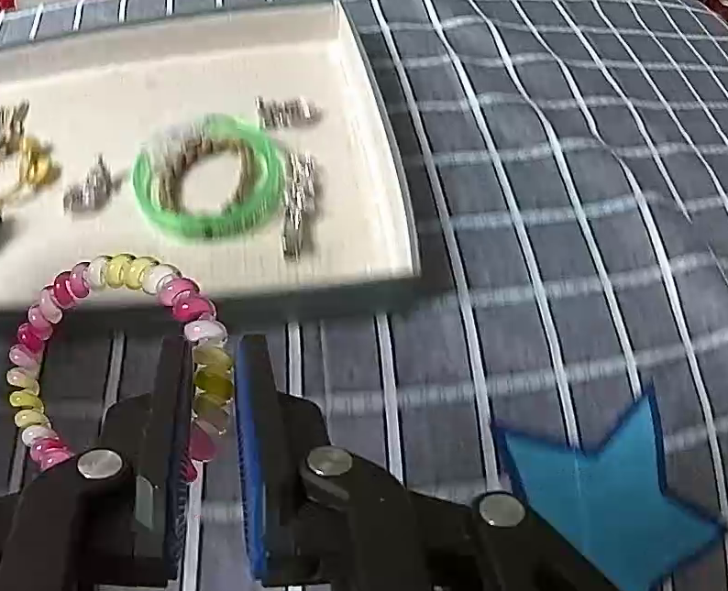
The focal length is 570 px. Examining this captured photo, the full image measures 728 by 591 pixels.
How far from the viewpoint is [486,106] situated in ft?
1.06

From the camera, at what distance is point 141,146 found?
29.1 cm

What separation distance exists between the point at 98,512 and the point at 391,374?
17.7cm

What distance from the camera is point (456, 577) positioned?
72 millimetres

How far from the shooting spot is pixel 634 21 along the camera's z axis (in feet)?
1.30

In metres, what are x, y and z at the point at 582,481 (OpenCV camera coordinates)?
(0.096, 0.079, 0.219)

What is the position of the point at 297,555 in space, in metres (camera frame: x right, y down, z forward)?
(-0.007, 0.035, 0.069)

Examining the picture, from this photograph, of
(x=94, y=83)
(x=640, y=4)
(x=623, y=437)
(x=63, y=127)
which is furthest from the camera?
(x=640, y=4)

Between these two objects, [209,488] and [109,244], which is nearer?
[209,488]

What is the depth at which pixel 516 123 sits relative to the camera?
1.044 ft

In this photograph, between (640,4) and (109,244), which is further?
(640,4)

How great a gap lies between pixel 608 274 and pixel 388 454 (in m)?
0.14

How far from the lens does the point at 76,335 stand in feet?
0.77

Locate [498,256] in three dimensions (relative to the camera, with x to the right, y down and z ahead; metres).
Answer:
(0.067, -0.017, 0.272)

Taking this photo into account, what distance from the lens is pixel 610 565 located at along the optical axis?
20.1 centimetres

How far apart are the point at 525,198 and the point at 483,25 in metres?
0.16

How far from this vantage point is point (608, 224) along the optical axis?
0.28 m

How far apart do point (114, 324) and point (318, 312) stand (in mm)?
89

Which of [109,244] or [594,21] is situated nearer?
[109,244]

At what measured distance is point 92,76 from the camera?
32.4 centimetres

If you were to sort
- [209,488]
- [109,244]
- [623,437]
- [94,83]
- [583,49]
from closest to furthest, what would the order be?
[209,488] < [623,437] < [109,244] < [94,83] < [583,49]

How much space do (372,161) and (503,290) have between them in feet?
0.32

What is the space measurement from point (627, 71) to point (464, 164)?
17.6cm
